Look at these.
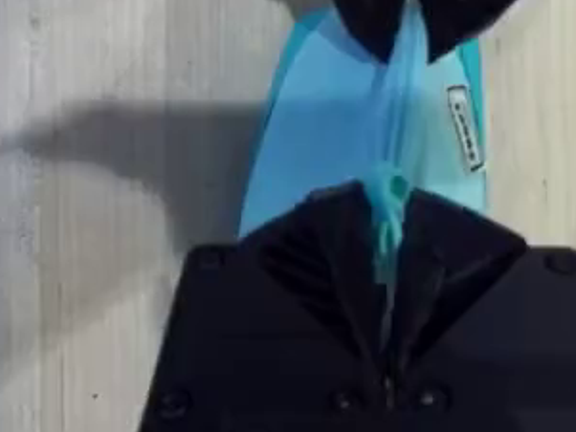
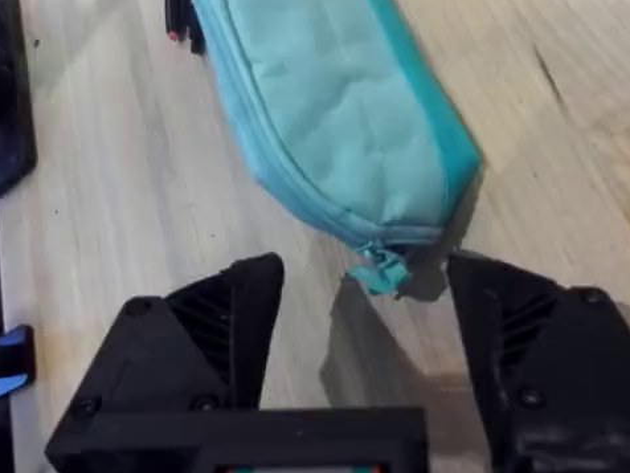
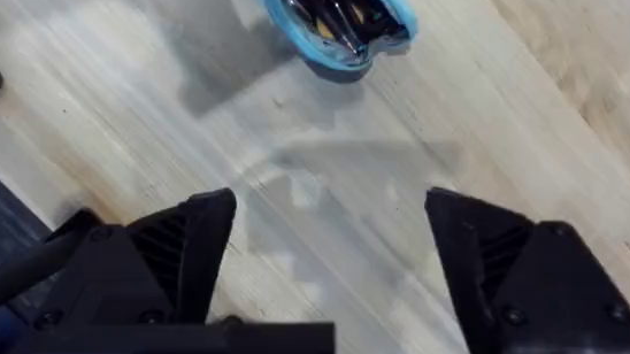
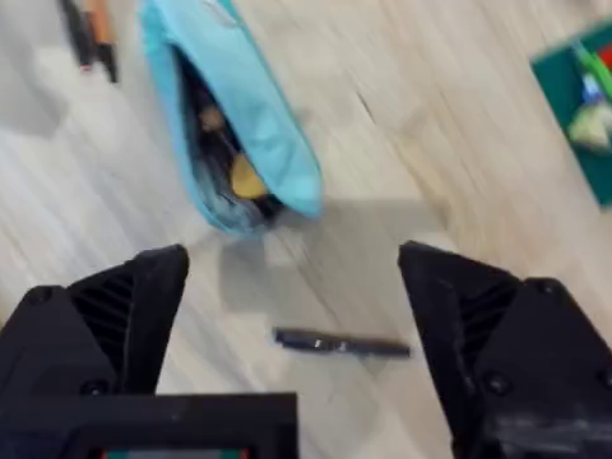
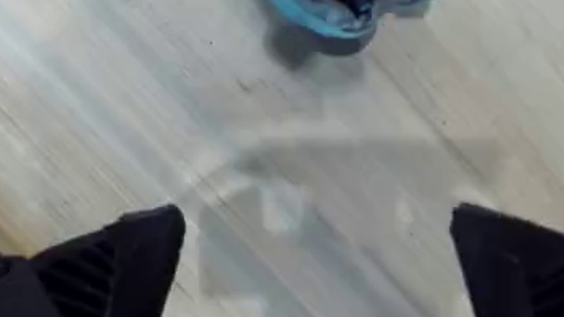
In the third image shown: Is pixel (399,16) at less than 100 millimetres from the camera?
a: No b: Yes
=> a
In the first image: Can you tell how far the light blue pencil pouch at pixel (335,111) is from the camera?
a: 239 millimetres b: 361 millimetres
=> a
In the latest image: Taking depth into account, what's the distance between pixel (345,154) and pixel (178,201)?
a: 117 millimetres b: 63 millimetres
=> a
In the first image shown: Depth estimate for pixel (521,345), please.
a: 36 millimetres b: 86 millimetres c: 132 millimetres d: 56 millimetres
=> c
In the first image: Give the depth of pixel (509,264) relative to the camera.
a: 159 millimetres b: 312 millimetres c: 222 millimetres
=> a
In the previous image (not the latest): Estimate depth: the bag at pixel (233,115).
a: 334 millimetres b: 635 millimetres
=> a
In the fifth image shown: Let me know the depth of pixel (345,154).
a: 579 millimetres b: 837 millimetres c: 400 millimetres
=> c
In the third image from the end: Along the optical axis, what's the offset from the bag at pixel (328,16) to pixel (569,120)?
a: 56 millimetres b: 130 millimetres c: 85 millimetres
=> a
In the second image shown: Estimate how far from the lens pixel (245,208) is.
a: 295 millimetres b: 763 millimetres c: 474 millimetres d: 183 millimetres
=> a
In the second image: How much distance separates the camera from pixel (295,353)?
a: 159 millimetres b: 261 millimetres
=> b
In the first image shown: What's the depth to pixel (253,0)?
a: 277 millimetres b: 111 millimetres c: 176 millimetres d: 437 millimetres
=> a
